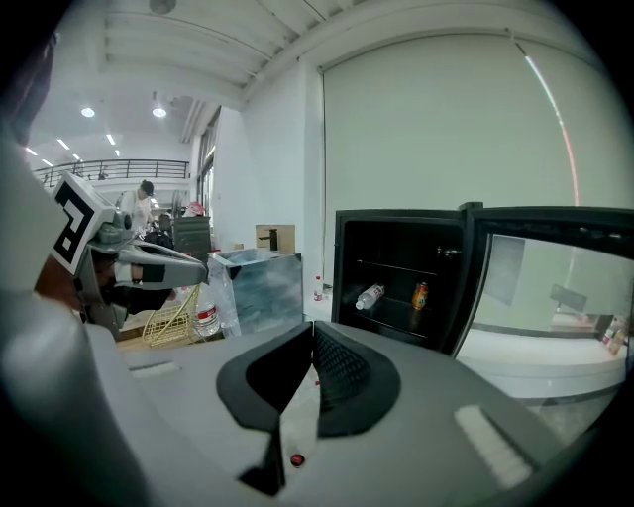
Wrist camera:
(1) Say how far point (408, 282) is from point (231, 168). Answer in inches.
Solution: I'd say 95.5 inches.
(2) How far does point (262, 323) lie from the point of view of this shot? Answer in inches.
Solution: 33.7 inches.
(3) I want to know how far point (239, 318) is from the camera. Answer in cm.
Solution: Depth: 73.6 centimetres.
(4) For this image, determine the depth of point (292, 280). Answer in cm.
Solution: It's about 103.6 centimetres away.
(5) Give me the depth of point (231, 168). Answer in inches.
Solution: Maybe 73.1 inches.
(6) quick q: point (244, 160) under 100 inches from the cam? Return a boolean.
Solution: True
